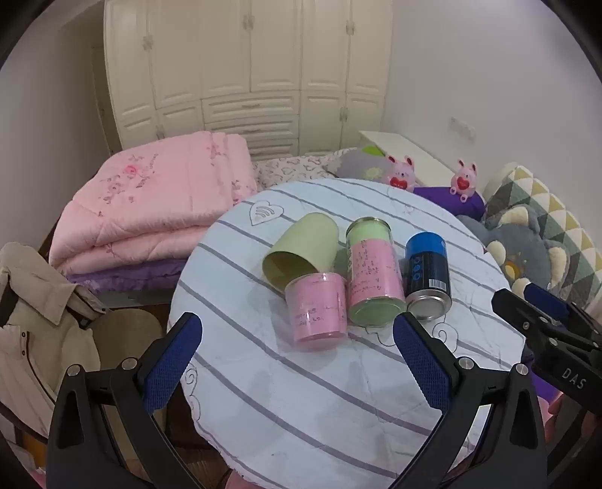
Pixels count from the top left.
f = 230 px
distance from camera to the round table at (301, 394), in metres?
Estimated at 0.203 metres.
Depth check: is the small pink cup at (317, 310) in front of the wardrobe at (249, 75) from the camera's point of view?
yes
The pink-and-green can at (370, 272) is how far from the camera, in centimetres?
24.6 centimetres, roughly.
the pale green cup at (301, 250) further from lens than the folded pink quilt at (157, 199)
no
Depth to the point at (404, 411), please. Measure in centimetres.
Roughly 18.2 centimetres from the viewpoint.
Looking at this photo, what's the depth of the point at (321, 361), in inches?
Around 9.1 inches.
